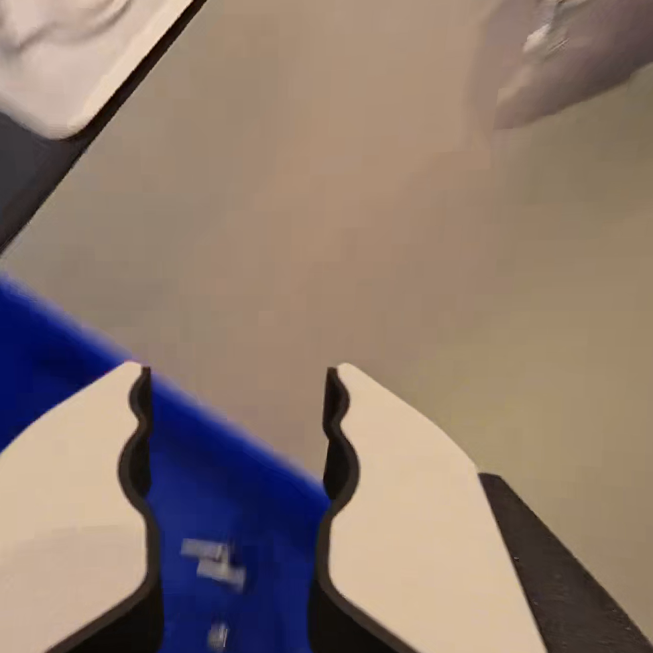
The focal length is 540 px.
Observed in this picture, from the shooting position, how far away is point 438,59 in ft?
1.354

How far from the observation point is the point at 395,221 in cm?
36.8

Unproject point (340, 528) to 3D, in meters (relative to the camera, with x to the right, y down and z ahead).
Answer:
(0.001, 0.031, 0.079)

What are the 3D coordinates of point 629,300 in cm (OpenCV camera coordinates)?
(16.6, -0.9, 34.5)

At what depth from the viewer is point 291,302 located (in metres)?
0.350

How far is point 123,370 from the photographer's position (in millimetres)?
114

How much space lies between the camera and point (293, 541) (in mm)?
292

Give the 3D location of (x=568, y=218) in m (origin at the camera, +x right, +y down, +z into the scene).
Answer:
(0.138, -0.059, 0.365)

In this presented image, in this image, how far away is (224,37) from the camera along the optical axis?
16.91 inches

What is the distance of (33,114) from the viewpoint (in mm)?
406

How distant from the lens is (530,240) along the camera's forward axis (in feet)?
1.184

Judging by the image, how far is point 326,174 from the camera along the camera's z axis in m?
0.383
